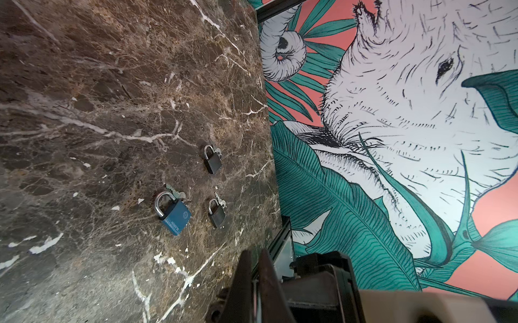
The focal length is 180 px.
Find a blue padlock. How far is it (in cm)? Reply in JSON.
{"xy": [175, 219], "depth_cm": 26.5}
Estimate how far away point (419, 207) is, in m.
0.528
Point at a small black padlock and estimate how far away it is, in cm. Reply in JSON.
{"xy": [213, 162], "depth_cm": 35.0}
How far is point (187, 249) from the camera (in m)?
0.296
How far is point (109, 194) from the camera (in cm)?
20.9
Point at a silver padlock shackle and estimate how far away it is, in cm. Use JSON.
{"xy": [164, 193], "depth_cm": 25.9}
